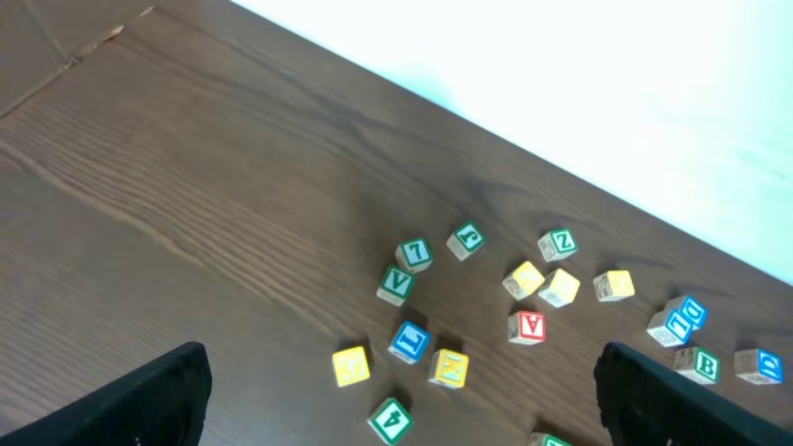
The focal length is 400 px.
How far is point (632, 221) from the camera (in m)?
0.555
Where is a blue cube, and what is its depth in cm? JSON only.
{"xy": [411, 340], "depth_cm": 40.2}
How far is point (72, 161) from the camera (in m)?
0.447
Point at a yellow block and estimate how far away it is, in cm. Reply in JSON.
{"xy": [452, 361], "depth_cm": 40.1}
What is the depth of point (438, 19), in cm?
47.9
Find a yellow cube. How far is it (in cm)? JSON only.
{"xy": [351, 366], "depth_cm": 38.2}
